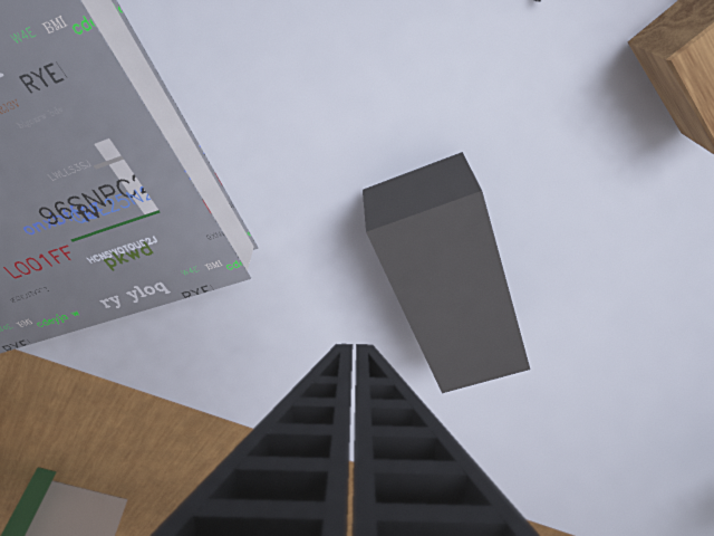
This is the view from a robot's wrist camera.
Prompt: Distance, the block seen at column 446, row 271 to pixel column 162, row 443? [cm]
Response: 175.8 cm

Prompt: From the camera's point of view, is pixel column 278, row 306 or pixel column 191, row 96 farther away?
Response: pixel column 278, row 306

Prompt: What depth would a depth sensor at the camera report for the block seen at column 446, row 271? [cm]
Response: 20.9 cm

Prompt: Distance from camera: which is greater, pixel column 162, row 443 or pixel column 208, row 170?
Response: pixel column 162, row 443

